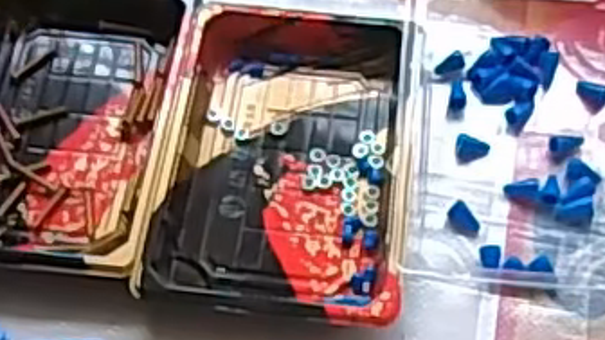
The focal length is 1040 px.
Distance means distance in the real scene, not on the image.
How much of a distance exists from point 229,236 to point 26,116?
0.404 feet

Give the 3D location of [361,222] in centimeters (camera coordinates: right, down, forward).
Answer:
(2.6, 2.4, 46.7)

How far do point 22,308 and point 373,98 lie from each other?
0.191 meters

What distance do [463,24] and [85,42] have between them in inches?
7.50

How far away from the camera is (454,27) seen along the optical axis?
52.8 centimetres

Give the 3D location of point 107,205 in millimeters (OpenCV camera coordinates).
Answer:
(-90, 17, 478)

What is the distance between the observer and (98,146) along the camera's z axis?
498 mm

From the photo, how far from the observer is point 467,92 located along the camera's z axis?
510 mm

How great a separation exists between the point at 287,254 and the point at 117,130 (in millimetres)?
108

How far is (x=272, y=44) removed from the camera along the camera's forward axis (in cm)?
51.6

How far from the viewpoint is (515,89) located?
1.657 ft

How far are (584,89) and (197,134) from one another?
0.188m

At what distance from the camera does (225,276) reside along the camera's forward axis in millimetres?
457

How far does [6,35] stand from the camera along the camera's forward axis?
1.716ft

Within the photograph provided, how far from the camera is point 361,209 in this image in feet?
1.543

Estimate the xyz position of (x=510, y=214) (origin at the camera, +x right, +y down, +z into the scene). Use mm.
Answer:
(94, 21, 472)

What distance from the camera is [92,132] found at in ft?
1.651
